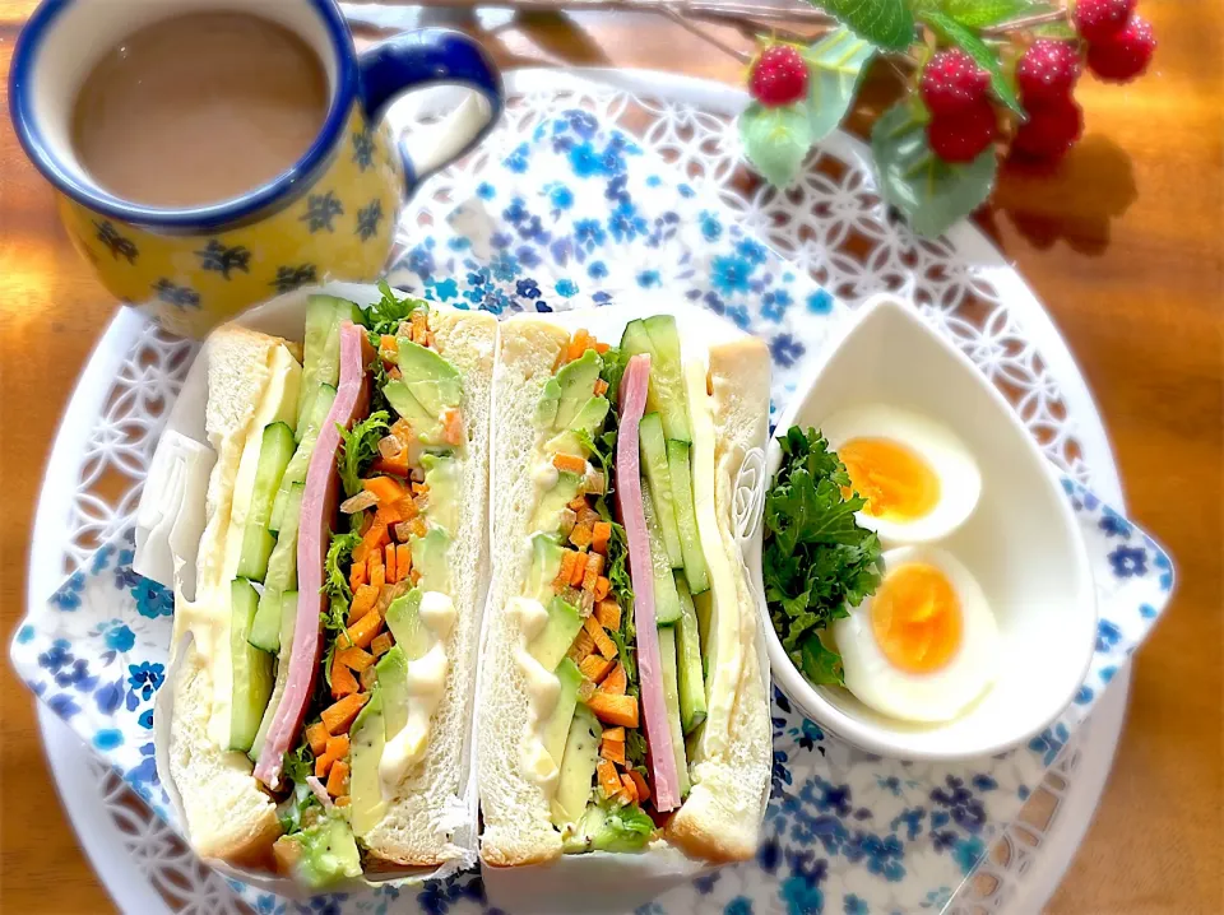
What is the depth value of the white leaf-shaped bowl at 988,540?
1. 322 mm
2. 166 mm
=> 1
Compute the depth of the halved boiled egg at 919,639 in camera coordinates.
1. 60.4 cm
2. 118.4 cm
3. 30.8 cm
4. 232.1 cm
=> 3
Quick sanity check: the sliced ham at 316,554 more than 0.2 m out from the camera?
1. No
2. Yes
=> 2
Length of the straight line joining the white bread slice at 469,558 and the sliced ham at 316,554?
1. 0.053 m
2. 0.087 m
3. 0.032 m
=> 3
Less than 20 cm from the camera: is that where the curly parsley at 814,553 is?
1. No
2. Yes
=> 1
